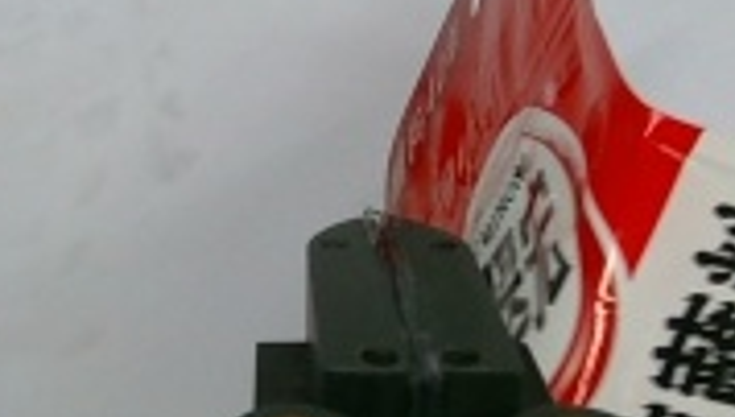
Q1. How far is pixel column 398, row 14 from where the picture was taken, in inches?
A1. I'd estimate 10.7 inches.

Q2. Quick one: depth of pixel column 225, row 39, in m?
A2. It's 0.267 metres away.

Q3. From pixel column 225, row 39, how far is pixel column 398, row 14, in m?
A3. Somewhere around 0.053 metres.

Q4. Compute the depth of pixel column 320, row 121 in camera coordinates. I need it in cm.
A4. 24.5 centimetres or so.

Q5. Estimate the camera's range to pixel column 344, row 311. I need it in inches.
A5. Roughly 3.6 inches from the viewpoint.

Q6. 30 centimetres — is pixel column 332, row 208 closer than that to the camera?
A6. Yes

